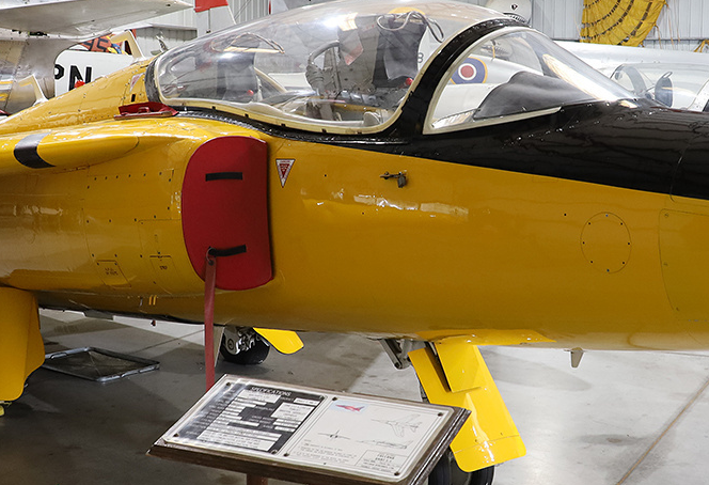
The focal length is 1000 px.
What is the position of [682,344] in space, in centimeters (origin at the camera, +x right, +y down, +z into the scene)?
(105, 33, 310)

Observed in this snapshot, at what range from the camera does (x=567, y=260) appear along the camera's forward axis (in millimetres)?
3154

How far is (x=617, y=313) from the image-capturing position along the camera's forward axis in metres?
3.12

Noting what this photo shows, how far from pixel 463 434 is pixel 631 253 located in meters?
1.12

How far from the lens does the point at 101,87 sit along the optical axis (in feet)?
16.4

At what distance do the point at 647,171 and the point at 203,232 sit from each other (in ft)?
5.84

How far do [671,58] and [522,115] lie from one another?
5488 millimetres

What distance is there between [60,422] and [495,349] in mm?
3094

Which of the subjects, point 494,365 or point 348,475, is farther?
point 494,365

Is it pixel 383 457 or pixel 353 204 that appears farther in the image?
pixel 353 204

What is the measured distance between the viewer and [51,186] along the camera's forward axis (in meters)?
4.61

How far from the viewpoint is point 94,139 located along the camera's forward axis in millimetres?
4135

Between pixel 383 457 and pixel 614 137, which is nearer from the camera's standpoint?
pixel 383 457

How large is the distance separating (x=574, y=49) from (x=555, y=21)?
17.6 meters

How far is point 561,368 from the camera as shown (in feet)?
21.9

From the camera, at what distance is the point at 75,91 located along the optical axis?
17.2 ft

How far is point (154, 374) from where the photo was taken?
6760 mm

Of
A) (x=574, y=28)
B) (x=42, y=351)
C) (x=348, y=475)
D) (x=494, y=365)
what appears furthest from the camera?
(x=574, y=28)

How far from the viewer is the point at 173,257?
4.09 meters

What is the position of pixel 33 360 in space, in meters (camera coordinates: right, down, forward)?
(-1.61, 0.60, 5.37)

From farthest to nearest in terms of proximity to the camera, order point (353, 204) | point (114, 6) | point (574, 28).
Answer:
point (574, 28)
point (114, 6)
point (353, 204)

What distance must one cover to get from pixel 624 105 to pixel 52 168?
94.8 inches

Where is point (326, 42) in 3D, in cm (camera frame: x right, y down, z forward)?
(-10, -80, 400)
